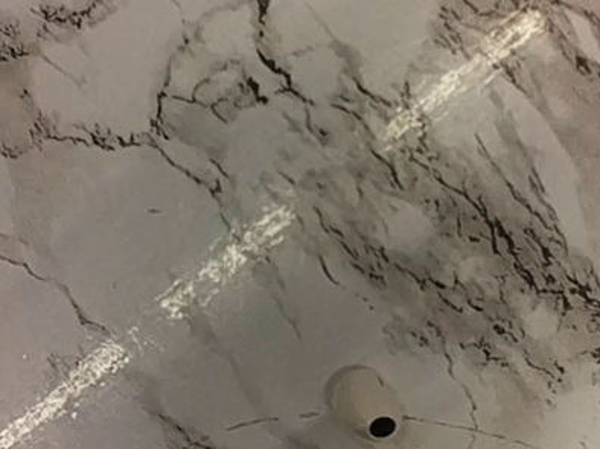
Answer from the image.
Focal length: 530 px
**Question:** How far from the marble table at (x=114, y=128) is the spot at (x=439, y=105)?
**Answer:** 76 millimetres.

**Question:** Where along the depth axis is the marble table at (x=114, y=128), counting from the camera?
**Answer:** 119 millimetres.

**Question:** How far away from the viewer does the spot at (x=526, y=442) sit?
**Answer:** 123 millimetres.

